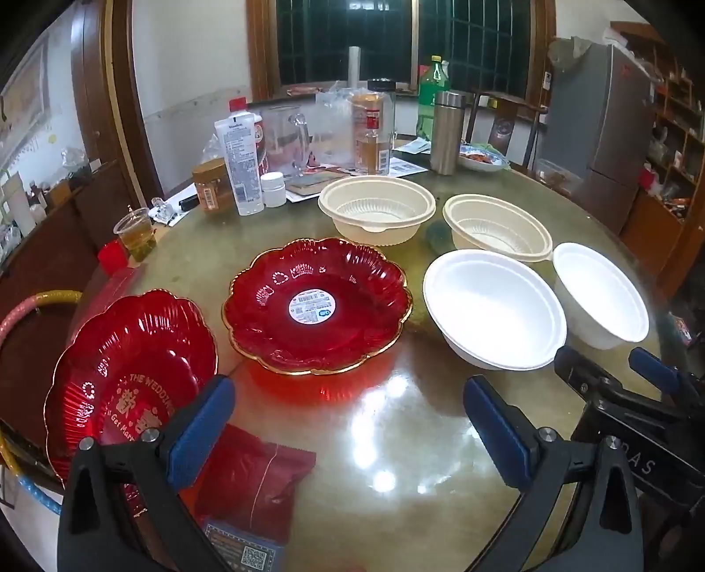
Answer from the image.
Starting a slow upward pan at the bottom of the picture, which would a viewer see before the other: the steel flask or the red packet seen at [254, 480]?
the red packet
If the photo is rotated 180 degrees, on which side of the steel flask does the red packet seen at [254, 480] appear, right or left?
right
Would an on-camera flash light the red packet seen at [254, 480] more strongly than the steel flask?
yes
As the camera sees it, on which side, left or right, is the steel flask free to be touched without a sideways swipe also catching the red packet seen at [254, 480]?
right
